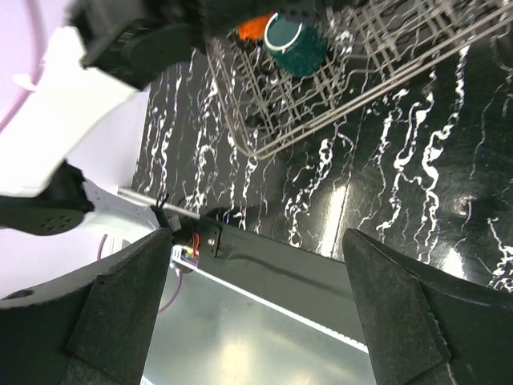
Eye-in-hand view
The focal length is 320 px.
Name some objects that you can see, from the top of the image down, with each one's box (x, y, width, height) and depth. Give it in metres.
metal wire dish rack: [208, 0, 305, 159], 0.518 m
dark green cup: [264, 13, 64, 64], 0.500 m

